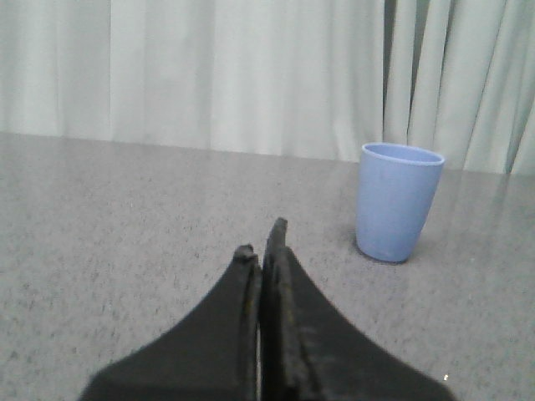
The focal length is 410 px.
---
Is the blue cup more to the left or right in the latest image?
right

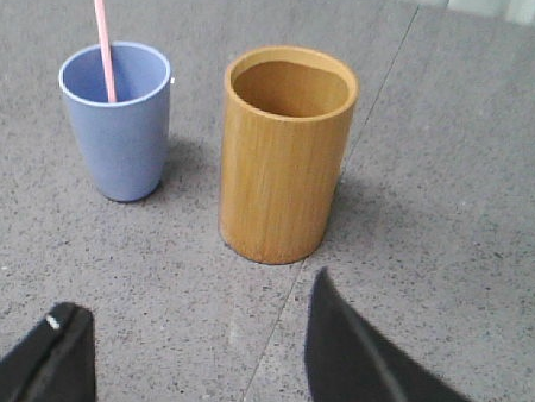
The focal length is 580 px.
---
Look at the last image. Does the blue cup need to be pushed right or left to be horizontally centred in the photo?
right

